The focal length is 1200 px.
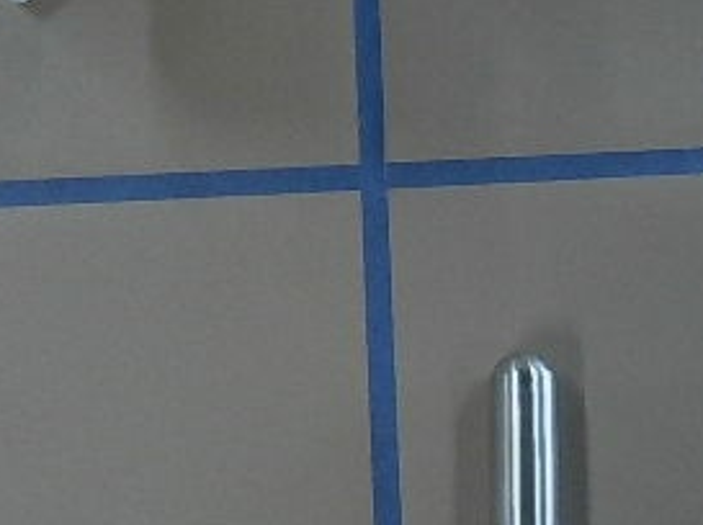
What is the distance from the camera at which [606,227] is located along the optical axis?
437 mm

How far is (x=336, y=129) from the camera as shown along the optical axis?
0.448m

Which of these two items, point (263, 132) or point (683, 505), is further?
point (263, 132)

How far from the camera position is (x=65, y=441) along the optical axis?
437 mm

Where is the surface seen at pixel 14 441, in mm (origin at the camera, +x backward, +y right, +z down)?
(-438, -120, 64)

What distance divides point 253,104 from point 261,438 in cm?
12.4

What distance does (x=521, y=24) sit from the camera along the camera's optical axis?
1.477 feet

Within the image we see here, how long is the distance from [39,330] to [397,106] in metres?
0.154

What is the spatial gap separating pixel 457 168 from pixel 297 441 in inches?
4.56

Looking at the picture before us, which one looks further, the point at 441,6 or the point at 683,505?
the point at 441,6

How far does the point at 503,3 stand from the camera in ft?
1.482

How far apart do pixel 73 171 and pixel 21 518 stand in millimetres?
127

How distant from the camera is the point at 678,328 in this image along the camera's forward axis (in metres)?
0.429

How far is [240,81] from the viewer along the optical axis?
1.487 feet

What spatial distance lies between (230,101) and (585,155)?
134 millimetres

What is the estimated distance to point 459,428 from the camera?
0.429 m

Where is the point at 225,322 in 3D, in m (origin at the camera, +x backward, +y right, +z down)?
(-0.440, -0.045, 0.022)

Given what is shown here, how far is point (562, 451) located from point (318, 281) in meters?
0.108

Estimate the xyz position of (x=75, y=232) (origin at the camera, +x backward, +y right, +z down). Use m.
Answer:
(-0.449, -0.100, -0.011)

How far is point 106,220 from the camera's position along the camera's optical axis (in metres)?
0.449
